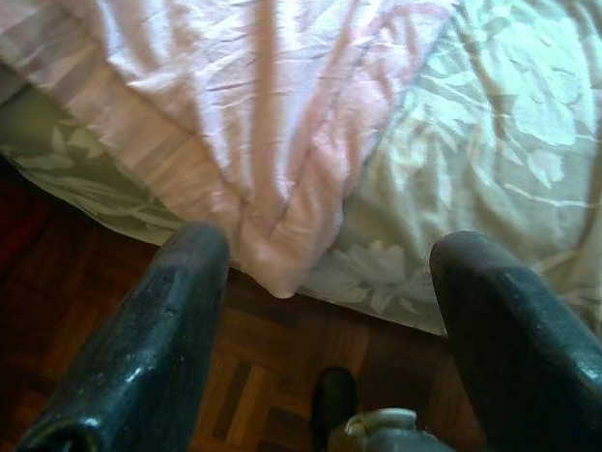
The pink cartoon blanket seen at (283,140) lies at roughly 28 cm from the camera.
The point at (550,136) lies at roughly 30 cm from the camera.
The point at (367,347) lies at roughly 68 cm from the camera.
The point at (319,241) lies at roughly 30 cm from the camera.
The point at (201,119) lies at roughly 28 cm from the camera.
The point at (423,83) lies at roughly 30 cm from the camera.
